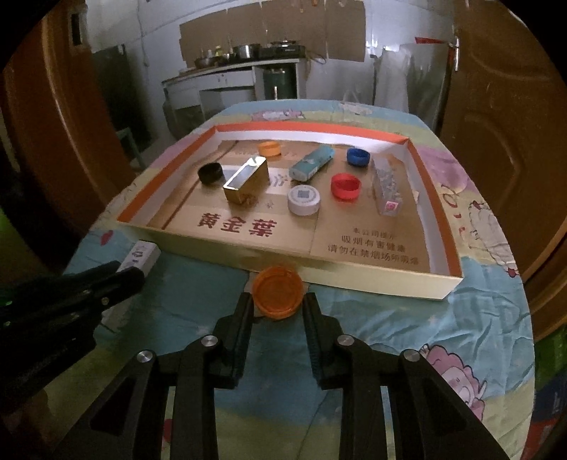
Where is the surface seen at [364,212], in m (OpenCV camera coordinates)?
(0.079, -0.028, 0.192)

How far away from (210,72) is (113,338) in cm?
186.4

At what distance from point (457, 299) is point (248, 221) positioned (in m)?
0.195

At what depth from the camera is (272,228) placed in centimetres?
19.0

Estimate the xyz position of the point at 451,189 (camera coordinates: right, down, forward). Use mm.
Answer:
(228, -70, 218)

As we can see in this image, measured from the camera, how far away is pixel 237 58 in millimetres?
1223

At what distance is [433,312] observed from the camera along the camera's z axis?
0.124m

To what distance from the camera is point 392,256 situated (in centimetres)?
16.0

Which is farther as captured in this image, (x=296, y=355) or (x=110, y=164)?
(x=110, y=164)

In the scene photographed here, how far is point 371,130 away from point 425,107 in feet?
4.415

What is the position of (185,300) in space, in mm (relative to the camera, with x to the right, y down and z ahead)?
(-71, 44, 150)

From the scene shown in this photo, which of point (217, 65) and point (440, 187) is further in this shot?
point (217, 65)

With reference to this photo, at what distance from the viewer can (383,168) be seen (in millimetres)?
205

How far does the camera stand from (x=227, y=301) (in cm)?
14.8

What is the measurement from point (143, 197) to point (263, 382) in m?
0.217

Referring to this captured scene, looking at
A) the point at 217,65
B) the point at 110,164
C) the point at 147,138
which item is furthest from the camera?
the point at 147,138

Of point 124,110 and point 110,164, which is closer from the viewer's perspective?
point 110,164

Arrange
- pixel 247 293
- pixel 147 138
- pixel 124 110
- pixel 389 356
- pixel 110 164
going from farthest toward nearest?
pixel 147 138, pixel 124 110, pixel 110 164, pixel 247 293, pixel 389 356

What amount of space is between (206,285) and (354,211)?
0.472ft

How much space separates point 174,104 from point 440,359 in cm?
225.7

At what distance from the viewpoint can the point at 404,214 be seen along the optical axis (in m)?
0.188

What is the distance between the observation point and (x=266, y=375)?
0.374ft

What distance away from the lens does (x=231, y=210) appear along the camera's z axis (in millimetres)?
210
